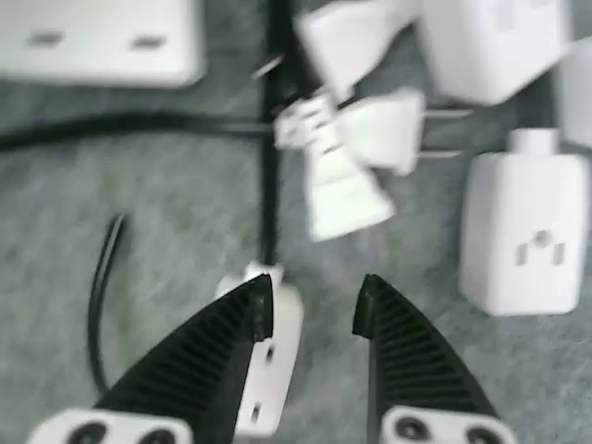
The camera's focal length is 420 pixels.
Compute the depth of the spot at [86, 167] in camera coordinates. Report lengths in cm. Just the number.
12.4

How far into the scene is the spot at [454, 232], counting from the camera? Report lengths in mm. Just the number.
149

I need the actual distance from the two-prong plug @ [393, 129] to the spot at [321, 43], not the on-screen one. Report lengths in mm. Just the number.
32

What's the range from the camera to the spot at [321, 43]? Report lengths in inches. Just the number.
4.2

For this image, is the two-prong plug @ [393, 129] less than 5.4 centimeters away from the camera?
No.

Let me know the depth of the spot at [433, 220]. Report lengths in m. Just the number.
0.147

